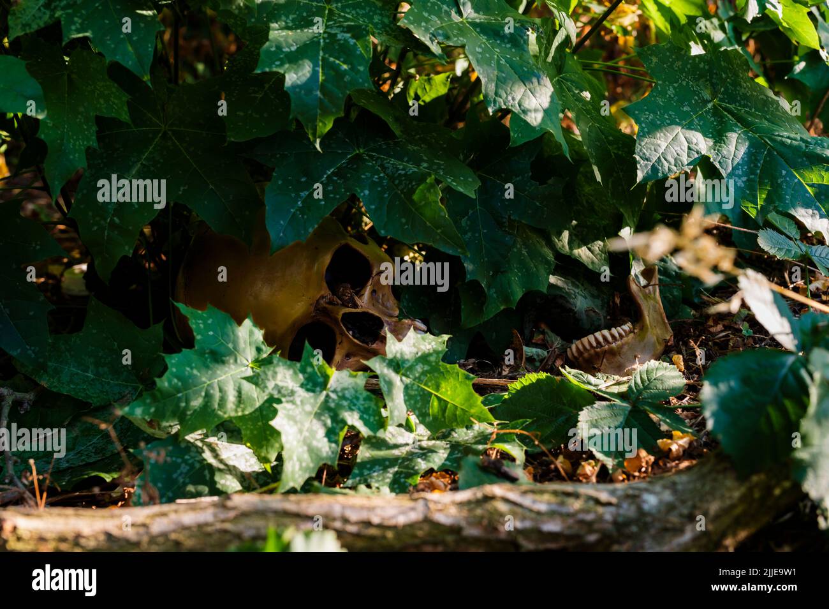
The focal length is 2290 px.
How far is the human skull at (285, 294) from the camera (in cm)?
157.0
